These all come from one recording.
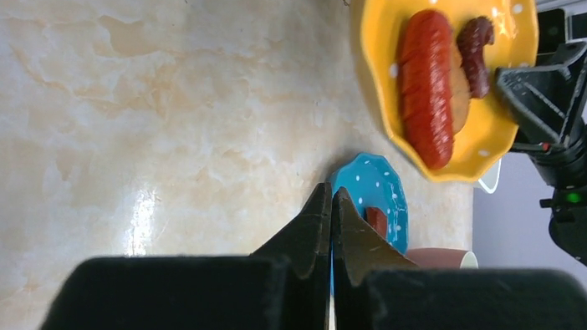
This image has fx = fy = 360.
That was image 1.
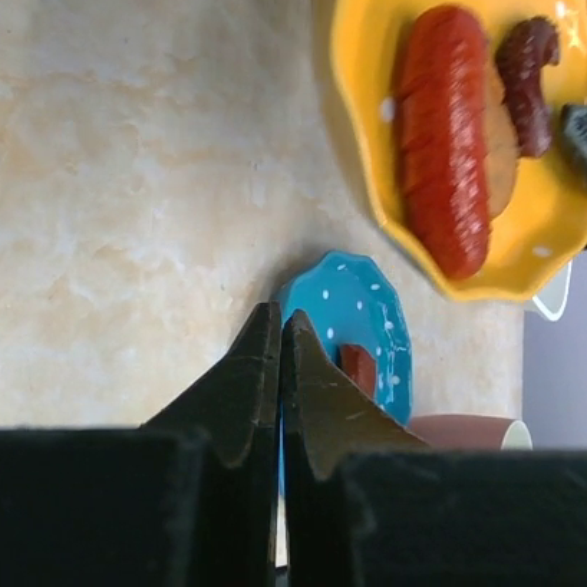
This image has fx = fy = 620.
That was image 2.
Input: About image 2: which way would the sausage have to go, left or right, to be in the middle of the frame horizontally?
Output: Left
